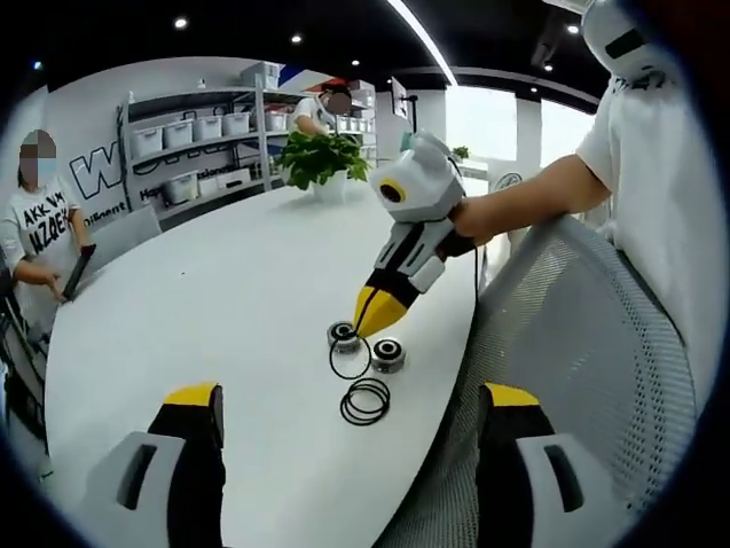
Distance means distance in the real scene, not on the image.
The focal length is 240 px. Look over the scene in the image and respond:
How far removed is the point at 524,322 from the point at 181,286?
2.073 ft

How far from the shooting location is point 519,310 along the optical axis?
266mm

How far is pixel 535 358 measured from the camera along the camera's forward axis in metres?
0.198

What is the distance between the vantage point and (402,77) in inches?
172.97

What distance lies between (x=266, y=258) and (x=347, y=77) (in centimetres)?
516.3

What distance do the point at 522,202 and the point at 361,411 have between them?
29.8cm

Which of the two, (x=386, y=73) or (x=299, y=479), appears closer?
(x=299, y=479)

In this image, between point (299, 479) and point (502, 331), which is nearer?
point (299, 479)

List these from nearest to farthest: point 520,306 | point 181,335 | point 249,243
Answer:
point 520,306
point 181,335
point 249,243

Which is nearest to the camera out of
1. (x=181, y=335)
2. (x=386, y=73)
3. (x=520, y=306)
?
(x=520, y=306)

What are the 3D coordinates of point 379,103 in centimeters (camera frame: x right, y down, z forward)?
(38.5, -428.0, 500.6)

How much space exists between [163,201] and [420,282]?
9.104 ft

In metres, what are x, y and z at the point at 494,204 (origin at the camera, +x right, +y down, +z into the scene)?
(0.146, -0.079, 0.238)

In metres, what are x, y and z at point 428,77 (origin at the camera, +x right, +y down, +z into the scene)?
(1.513, -4.695, 4.230)

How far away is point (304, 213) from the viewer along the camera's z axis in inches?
31.96

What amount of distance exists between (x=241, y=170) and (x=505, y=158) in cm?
526.6

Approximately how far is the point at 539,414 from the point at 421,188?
18.5 centimetres

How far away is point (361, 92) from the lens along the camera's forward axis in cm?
364.4

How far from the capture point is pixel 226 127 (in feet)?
5.815

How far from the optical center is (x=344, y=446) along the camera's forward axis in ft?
0.590

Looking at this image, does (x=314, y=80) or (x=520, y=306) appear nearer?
(x=520, y=306)

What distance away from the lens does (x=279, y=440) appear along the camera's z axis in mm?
181

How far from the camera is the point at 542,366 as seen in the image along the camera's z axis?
0.598 ft
